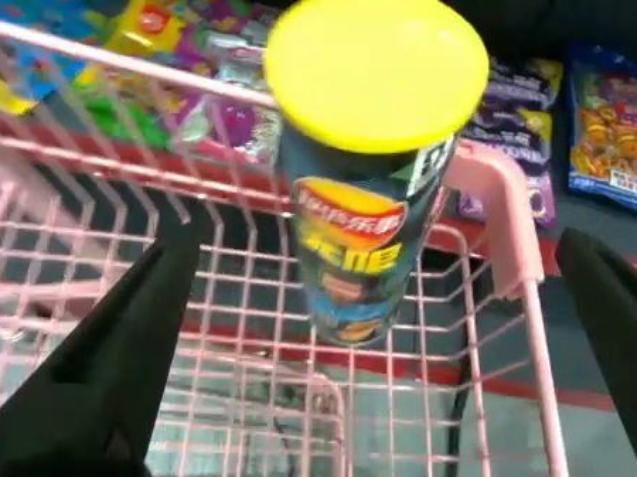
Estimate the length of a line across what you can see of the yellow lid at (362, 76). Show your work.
Physical size ≈ 7.0 cm
Edges: (266, 76), (486, 76)
Apparent size = 486 - 266 = 220 px
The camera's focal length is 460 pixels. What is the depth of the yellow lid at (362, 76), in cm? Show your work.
Depth = focal length × physical size / apparent size = 460 × 7.0 / 220 = 14.6 cm
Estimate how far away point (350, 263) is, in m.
0.206
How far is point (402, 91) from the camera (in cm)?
14.4
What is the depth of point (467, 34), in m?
0.152
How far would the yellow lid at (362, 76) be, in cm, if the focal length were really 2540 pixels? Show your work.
Depth = focal length × physical size / apparent size = 2540 × 7.0 / 220 = 80.8 cm
